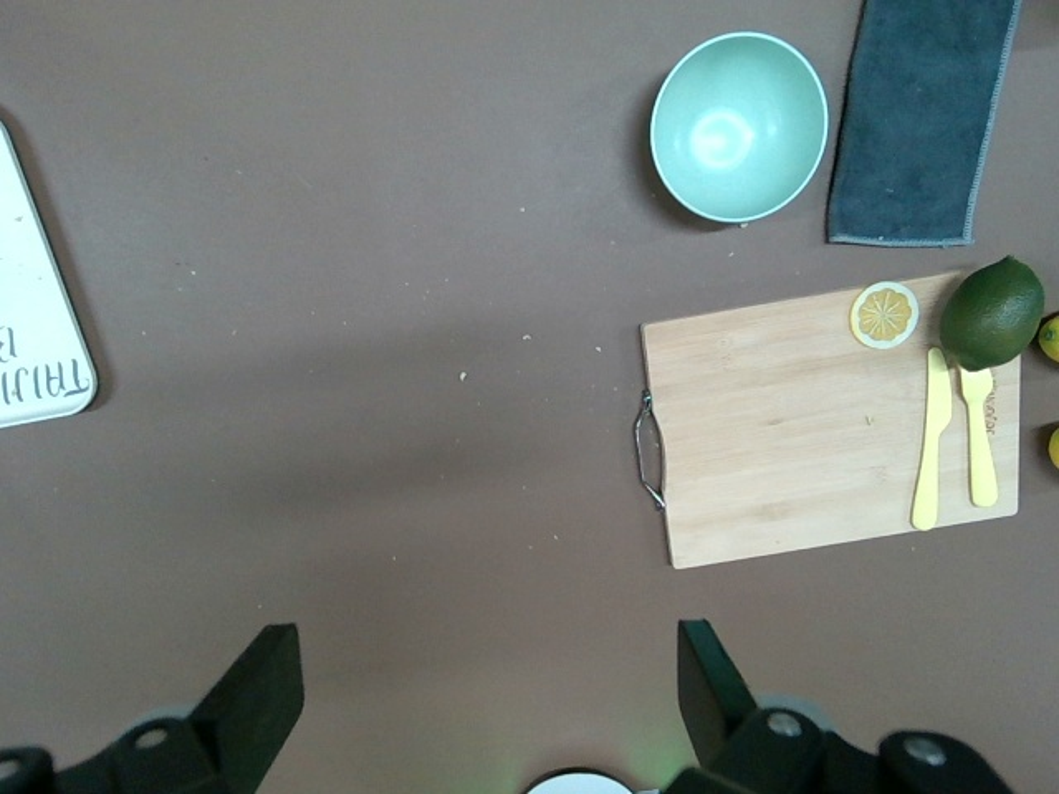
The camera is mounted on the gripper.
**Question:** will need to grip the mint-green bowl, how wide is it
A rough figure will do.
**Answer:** roughly 13 centimetres

